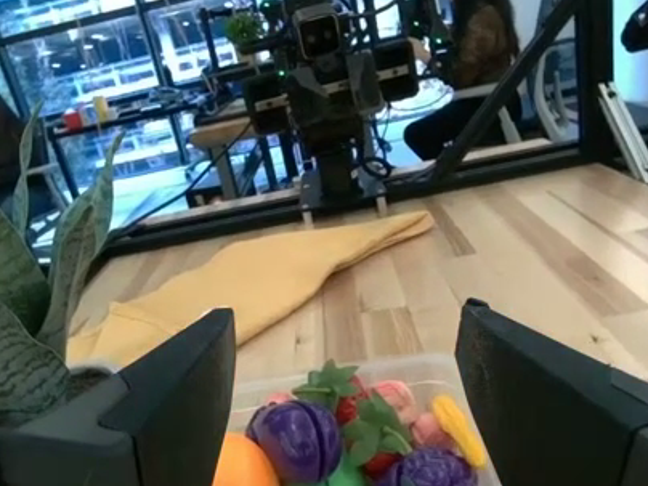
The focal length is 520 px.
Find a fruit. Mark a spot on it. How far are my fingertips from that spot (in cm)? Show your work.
Where the fingertips would meet: at (342, 329), depth ~ 11.0 cm
Fruit: at (294, 430), depth ~ 24.1 cm
Ahead = object depth - fingertip depth = 24.1 - 11.0 = 13.1 cm
Right of the fingertips ~ -1.0 cm
Down from the fingertips ~ 7.0 cm
Distance = sqrt(ahead**2 + right**2 + down**2) = sqrt(13.1**2 + (-1.0)**2 + 7.0**2) = 14.9 cm
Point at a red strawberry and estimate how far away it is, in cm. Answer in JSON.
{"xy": [347, 403], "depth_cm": 28.3}
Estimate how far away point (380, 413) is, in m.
0.277
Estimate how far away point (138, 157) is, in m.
4.160
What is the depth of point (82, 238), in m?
0.272
